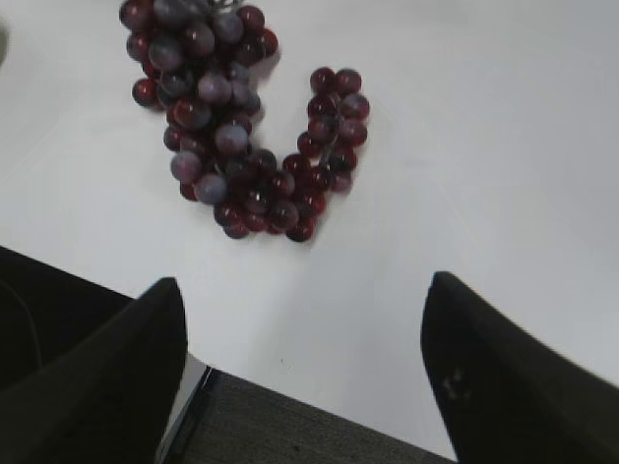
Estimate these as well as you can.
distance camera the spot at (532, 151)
That's 29.2 cm.
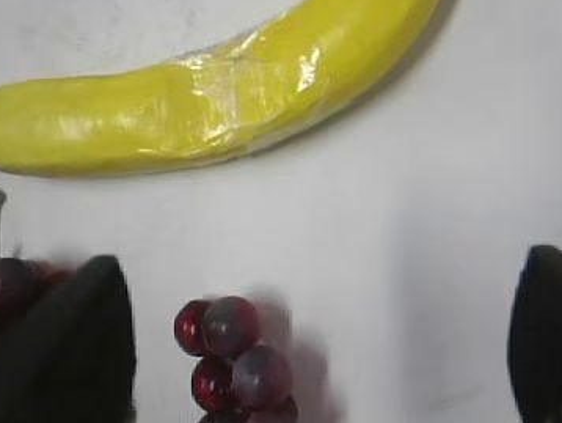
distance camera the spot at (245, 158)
That's 25.4 cm.
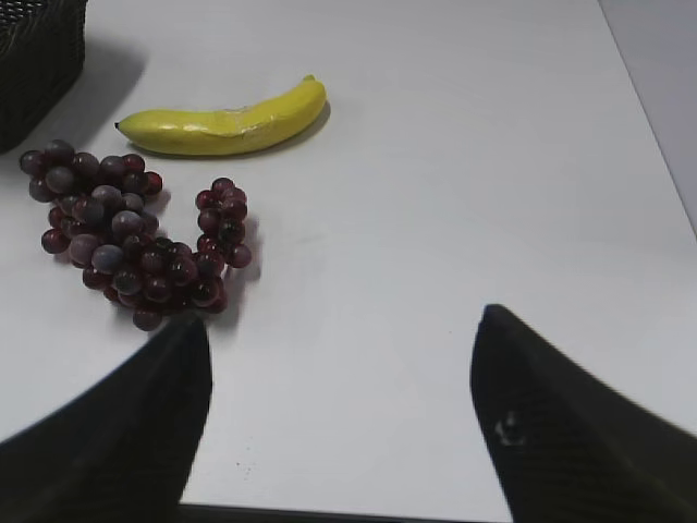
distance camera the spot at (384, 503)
That's 27.0 cm.
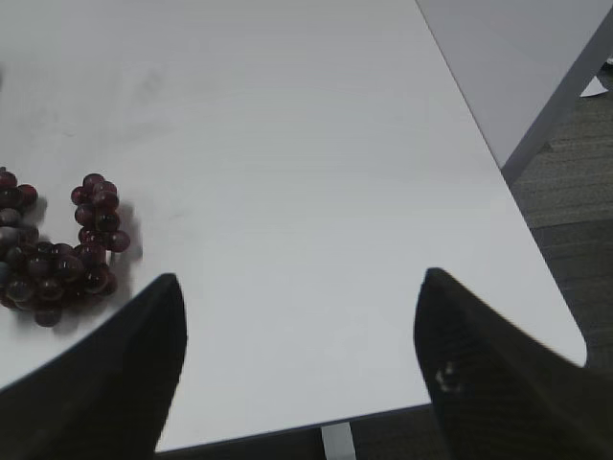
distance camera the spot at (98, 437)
That's 7.3 cm.
